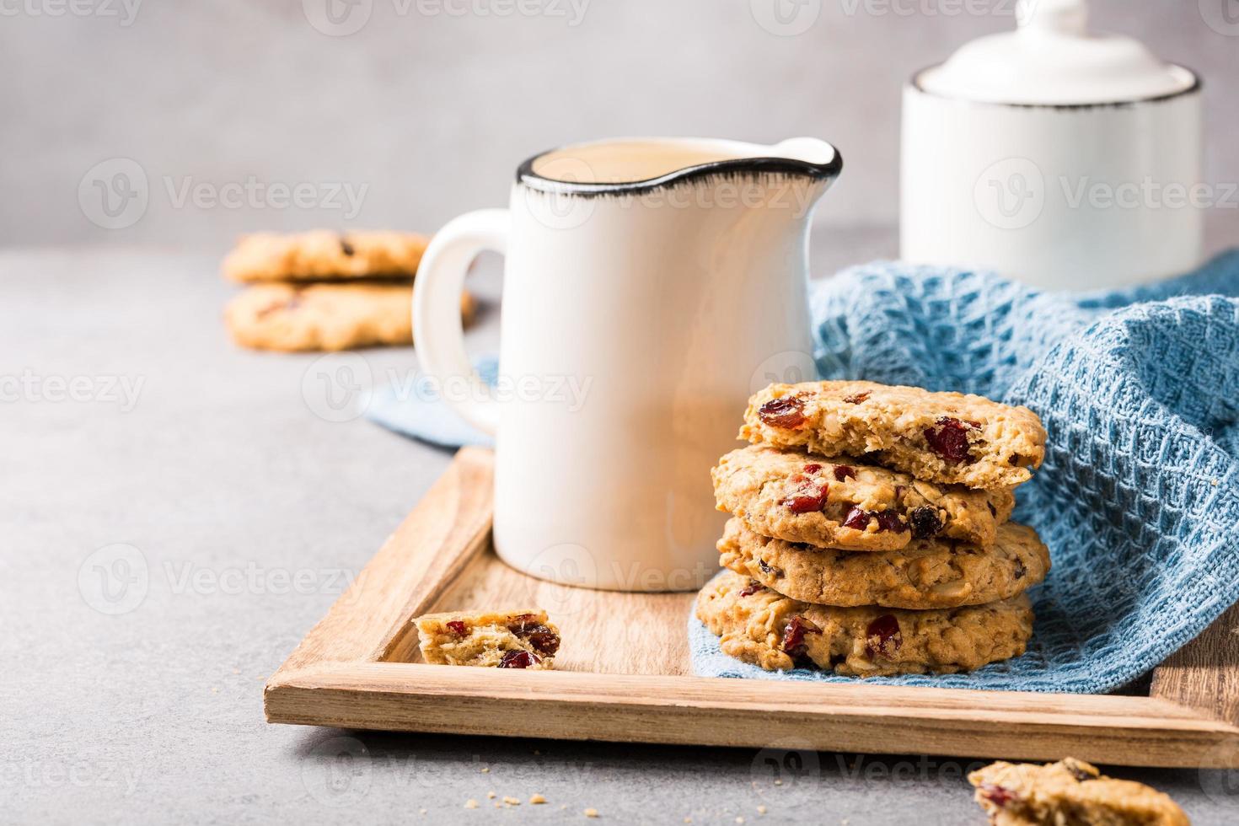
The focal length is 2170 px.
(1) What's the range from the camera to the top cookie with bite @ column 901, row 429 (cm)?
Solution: Estimated at 46 cm.
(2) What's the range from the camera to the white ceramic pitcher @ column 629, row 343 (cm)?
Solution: Estimated at 51 cm.
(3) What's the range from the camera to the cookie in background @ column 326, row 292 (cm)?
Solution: Estimated at 78 cm.
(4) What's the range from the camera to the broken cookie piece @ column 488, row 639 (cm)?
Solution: Estimated at 47 cm.
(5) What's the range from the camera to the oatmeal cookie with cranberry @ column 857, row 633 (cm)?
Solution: Estimated at 46 cm.
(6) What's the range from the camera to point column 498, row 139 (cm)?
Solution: Estimated at 96 cm.
